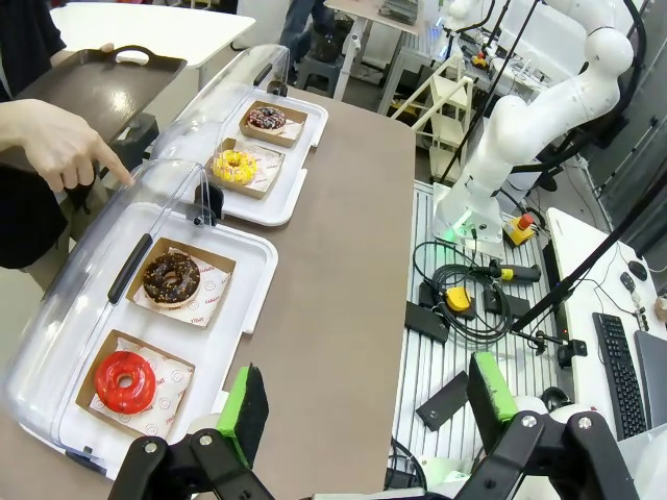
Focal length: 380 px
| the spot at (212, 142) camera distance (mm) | 575 |
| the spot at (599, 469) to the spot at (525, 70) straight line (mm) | 2721 |
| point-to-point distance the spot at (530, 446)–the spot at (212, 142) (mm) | 602 |
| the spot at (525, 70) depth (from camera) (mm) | 2110 |
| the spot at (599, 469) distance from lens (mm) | 64 |
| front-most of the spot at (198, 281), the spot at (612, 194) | spot at (198, 281) |
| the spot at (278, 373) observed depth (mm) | 548 |
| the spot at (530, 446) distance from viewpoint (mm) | 76 |
